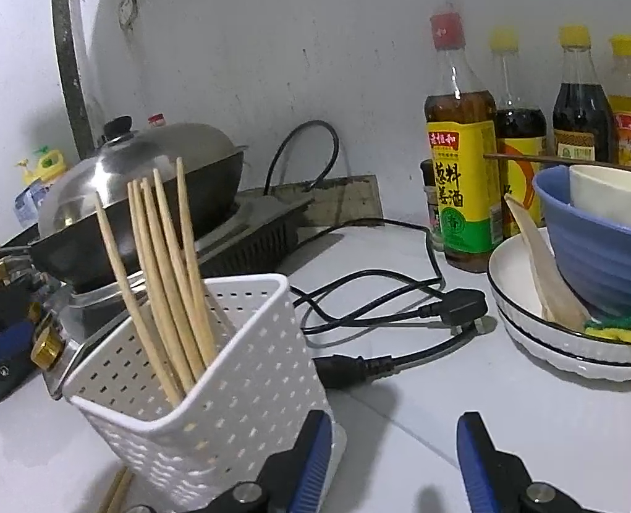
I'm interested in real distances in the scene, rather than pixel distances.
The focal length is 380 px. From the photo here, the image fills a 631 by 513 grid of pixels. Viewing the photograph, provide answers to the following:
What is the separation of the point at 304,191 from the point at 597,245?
43.4 cm

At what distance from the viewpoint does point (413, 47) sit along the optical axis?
1.383ft

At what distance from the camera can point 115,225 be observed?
34.3 centimetres

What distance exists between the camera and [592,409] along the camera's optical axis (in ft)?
0.57

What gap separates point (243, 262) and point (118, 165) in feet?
0.62

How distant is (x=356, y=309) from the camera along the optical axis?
36.3cm

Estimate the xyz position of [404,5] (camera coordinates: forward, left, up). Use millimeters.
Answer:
(400, -92, 328)

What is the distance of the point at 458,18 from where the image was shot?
284 mm

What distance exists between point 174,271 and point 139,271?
0.692 ft

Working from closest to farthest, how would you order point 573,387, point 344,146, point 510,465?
point 510,465 < point 573,387 < point 344,146

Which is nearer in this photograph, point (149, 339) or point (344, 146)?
point (149, 339)

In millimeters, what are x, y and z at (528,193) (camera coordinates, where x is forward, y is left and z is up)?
(341, -212, 72)

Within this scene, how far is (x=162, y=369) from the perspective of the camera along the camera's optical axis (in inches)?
7.25

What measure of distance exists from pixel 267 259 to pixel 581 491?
1.394 ft

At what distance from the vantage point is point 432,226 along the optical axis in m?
0.42

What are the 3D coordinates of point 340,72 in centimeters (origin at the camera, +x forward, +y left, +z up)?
(50.3, -2.4, 26.8)

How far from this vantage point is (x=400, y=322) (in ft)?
1.06

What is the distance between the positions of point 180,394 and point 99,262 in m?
0.25

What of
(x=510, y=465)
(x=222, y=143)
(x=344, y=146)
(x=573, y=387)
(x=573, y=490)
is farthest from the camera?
(x=344, y=146)

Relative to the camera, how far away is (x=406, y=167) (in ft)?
1.66

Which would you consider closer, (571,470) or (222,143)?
(571,470)

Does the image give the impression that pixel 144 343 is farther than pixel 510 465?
Yes

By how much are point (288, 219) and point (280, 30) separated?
321 mm
